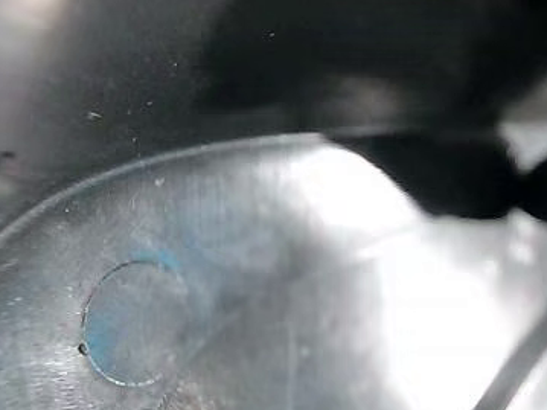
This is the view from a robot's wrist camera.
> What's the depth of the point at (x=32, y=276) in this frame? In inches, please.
around 2.4 inches
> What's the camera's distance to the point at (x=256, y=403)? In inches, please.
around 2.7 inches
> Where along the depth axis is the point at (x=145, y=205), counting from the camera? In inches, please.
around 2.6 inches
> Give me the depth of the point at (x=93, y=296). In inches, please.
around 2.5 inches
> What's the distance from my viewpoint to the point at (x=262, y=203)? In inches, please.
around 2.8 inches
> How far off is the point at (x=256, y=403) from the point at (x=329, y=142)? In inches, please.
around 1.7 inches
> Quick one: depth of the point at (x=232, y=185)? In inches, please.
around 2.7 inches
